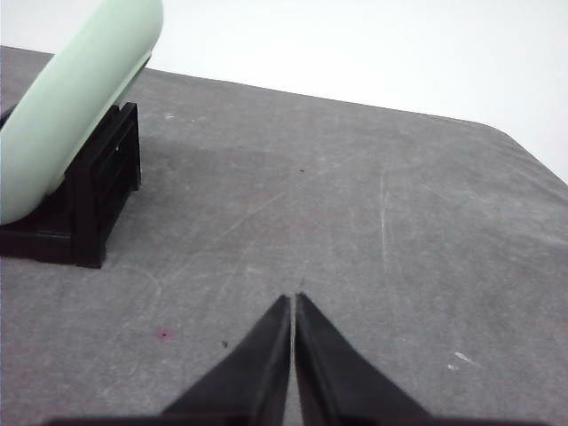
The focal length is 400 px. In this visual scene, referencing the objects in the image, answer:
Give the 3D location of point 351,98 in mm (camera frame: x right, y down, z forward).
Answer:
(104, -197, 694)

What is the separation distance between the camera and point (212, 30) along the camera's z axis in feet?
2.082

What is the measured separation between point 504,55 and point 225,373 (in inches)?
28.91

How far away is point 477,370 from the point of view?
262 mm

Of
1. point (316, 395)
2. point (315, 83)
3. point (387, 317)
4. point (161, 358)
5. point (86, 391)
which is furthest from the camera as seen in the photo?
point (315, 83)

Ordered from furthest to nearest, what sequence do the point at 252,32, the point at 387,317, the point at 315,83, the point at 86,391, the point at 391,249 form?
the point at 315,83, the point at 252,32, the point at 391,249, the point at 387,317, the point at 86,391

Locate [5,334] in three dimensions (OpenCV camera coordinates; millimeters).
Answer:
(-161, 69, 226)

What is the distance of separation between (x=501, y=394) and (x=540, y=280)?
0.150 metres

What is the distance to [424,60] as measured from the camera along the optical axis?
660 mm

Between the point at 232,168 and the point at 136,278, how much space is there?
18.7cm

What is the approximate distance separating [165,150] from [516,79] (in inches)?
22.99

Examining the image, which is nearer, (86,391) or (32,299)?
(86,391)

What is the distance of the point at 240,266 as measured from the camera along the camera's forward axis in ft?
1.006

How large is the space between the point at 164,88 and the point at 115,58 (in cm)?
41.5

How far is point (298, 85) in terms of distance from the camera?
683mm

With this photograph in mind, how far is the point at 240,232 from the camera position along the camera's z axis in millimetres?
342

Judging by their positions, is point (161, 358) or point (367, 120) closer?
point (161, 358)

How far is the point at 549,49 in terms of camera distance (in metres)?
0.646

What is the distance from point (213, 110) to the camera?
563mm

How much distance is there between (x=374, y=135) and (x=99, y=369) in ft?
1.577

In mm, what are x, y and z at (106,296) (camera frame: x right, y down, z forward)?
(-120, 55, 261)

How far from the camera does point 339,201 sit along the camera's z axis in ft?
1.360

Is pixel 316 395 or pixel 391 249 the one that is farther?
pixel 391 249
